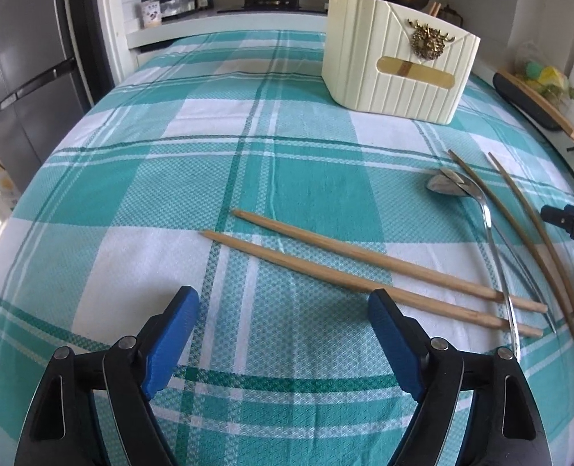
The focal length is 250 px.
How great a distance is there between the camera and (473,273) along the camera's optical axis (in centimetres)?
13.0

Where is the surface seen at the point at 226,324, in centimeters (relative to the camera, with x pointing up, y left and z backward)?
(-4.3, 2.8, -11.1)

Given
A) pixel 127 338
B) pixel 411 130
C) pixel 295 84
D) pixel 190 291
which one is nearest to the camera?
pixel 127 338

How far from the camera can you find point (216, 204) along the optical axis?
155mm

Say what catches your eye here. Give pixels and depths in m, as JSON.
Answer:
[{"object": "checked tablecloth", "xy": [202, 167], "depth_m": 0.175}]

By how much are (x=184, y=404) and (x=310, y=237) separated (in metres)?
0.11

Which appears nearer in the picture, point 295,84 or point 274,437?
point 274,437

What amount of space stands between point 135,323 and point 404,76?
11.74 inches

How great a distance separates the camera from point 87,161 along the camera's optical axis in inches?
7.13

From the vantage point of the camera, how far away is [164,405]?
3.32 inches

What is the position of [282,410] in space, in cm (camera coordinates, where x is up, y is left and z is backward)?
(-7.6, 0.2, -8.9)

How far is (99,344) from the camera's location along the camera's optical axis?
0.10 metres

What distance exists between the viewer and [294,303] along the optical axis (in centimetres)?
12.0

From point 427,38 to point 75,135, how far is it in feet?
1.31

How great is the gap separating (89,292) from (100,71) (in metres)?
0.71

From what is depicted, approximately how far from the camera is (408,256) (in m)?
0.14

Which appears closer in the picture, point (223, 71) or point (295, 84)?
point (295, 84)

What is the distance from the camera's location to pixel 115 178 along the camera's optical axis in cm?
16.7
